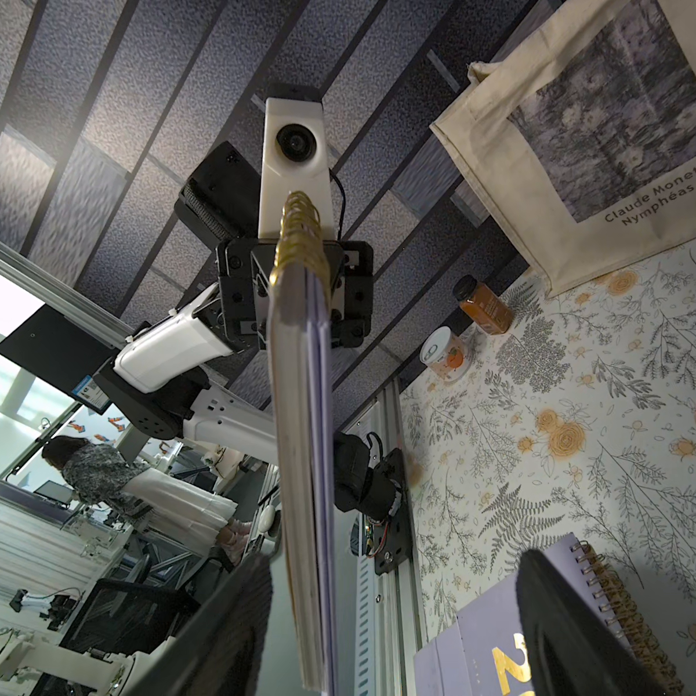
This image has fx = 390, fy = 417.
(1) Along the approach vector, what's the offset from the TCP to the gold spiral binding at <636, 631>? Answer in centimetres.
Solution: 10.0 centimetres
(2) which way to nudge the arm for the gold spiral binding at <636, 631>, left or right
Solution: Right
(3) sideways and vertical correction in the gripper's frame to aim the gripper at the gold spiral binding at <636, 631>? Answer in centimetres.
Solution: 17.1 centimetres to the right, 19.7 centimetres down
